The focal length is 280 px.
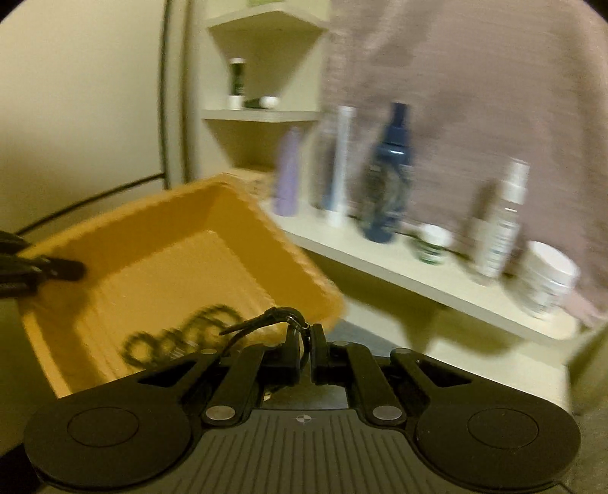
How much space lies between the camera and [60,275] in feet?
0.589

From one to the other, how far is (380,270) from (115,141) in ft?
1.525

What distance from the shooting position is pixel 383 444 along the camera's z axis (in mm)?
46

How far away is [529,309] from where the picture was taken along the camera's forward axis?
20.1 cm

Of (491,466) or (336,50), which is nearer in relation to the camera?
(491,466)

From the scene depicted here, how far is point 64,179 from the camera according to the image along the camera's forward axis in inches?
12.70

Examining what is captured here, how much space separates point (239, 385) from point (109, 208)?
49.6 centimetres

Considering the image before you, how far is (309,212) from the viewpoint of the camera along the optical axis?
1.166 ft

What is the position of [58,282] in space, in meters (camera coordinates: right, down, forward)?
(-0.226, 0.018, 0.192)

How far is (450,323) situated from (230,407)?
1.145 feet

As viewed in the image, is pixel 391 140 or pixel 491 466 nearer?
pixel 491 466

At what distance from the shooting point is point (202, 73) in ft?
0.957

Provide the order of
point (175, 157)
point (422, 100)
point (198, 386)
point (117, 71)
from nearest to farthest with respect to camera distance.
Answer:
point (198, 386) < point (422, 100) < point (117, 71) < point (175, 157)

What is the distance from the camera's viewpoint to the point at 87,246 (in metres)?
0.205

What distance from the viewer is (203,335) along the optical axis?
0.859 ft

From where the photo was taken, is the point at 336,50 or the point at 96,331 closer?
the point at 96,331

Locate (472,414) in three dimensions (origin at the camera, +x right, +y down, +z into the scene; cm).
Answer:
(3.9, 3.5, 5.0)

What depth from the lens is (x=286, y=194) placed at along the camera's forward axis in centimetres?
33.2

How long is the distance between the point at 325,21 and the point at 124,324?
0.404 m

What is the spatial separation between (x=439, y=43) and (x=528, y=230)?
212mm

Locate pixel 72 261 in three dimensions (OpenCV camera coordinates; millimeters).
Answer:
(-205, -2, 194)

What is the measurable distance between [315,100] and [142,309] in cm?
31.7

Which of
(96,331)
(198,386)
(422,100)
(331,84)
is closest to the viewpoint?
(198,386)
